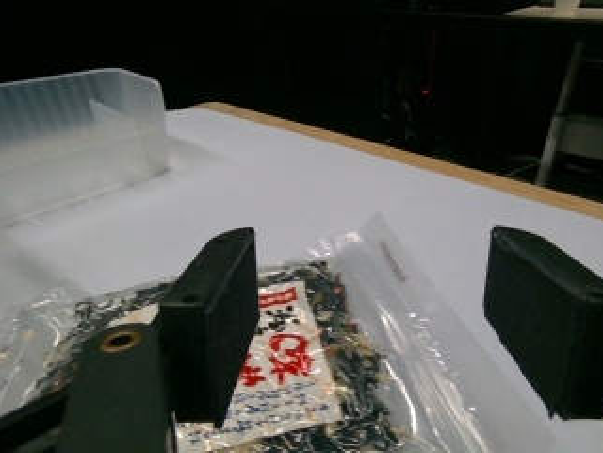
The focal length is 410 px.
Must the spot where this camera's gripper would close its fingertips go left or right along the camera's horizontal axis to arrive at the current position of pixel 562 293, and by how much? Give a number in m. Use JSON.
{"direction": "right", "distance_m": 0.027}

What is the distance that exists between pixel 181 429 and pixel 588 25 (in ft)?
3.545

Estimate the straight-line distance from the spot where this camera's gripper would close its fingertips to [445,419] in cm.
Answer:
12.3

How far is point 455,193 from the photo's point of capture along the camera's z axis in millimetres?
388

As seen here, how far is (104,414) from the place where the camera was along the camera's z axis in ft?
0.172

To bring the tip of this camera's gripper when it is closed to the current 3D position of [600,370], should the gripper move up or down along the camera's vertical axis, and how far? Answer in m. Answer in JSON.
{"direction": "down", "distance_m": 0.018}

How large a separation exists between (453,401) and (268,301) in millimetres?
116

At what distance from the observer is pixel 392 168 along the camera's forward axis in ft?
1.446

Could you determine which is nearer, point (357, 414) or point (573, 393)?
point (573, 393)

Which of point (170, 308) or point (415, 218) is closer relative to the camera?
point (170, 308)

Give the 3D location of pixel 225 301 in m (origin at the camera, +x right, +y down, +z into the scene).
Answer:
(-0.014, 0.013, 0.075)

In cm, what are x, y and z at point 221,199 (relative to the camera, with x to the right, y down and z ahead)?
(-7.6, -2.6, 40.3)

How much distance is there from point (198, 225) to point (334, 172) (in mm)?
158

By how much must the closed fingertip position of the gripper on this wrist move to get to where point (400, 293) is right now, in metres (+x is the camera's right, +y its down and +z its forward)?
(0.044, 0.036, 0.144)

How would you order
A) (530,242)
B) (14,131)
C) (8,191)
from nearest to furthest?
(530,242) → (8,191) → (14,131)

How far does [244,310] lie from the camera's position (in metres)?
0.085

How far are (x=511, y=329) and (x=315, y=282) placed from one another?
186 mm

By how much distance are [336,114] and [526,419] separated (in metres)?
1.688

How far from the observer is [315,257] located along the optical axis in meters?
0.314

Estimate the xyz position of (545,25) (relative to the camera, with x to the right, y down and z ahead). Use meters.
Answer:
(0.559, -0.461, 0.889)

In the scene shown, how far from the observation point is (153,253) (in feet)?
1.090

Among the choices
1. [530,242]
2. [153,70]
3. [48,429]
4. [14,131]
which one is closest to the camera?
[48,429]

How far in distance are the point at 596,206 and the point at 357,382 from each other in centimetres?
33.4

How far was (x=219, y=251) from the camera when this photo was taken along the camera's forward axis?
87mm

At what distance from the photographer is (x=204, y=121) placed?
0.607 m

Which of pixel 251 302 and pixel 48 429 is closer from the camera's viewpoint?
pixel 48 429

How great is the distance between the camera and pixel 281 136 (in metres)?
0.543
